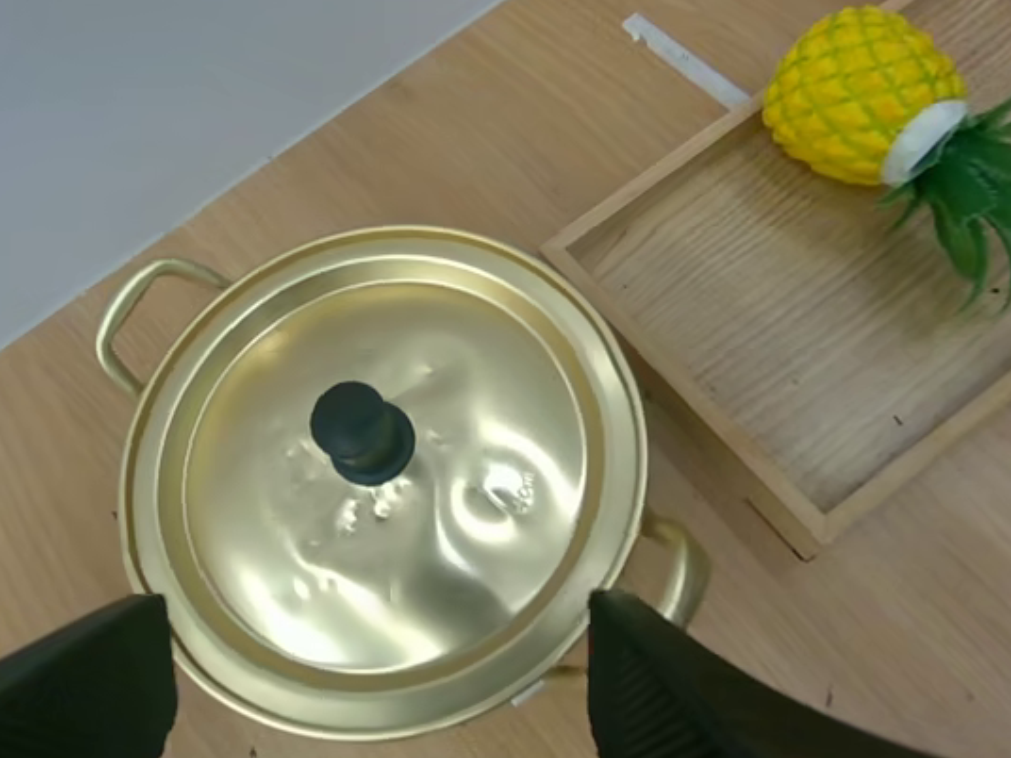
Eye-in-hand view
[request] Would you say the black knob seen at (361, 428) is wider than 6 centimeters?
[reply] no
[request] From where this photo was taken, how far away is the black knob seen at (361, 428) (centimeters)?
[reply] 20.7
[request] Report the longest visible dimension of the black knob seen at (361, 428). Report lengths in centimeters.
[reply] 3.4
